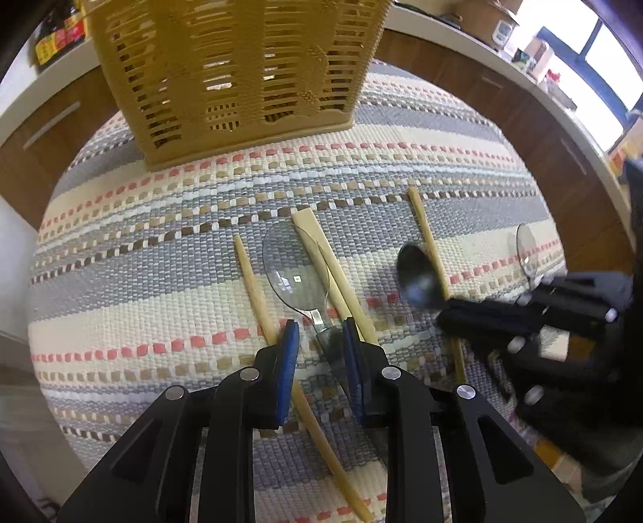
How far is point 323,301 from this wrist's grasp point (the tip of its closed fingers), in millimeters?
18

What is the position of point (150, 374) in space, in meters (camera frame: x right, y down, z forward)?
(-0.099, 0.062, 0.109)

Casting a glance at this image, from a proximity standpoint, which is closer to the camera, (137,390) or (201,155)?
(137,390)

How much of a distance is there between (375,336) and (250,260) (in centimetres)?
8.6

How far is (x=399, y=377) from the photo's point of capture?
0.247 ft

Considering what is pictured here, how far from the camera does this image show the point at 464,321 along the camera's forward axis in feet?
0.371

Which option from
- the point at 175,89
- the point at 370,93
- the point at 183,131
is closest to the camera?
the point at 175,89

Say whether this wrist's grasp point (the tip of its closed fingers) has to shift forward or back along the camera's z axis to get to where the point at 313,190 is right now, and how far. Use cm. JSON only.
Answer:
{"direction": "forward", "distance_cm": 3.6}

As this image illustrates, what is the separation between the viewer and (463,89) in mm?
448

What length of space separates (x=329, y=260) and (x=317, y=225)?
2.5 centimetres

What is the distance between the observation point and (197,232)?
0.143m

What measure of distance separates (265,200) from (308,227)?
0.035 meters

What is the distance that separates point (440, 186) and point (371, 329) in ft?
0.455

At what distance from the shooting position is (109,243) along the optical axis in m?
0.130

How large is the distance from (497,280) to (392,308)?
0.344ft

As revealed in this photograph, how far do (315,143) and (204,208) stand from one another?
0.102 meters

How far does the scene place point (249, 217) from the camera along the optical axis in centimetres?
15.2

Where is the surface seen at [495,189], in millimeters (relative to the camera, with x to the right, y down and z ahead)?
(186, -83, 207)

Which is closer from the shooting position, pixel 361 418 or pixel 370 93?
pixel 361 418

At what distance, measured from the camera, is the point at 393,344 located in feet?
0.450

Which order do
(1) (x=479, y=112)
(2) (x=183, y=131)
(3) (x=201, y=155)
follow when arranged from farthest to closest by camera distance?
(1) (x=479, y=112) → (3) (x=201, y=155) → (2) (x=183, y=131)

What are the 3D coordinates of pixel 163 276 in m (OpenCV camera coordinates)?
(-0.098, 0.006, 0.130)

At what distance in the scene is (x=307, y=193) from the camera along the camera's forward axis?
16.4cm

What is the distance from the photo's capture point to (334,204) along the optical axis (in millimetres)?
164

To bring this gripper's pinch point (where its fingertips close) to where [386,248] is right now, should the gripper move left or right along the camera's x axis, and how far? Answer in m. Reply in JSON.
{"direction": "right", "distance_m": 0.043}

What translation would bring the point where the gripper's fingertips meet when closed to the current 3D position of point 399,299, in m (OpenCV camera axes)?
(0.048, -0.015, 0.017)

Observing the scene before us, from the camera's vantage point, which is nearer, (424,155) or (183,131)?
(183,131)
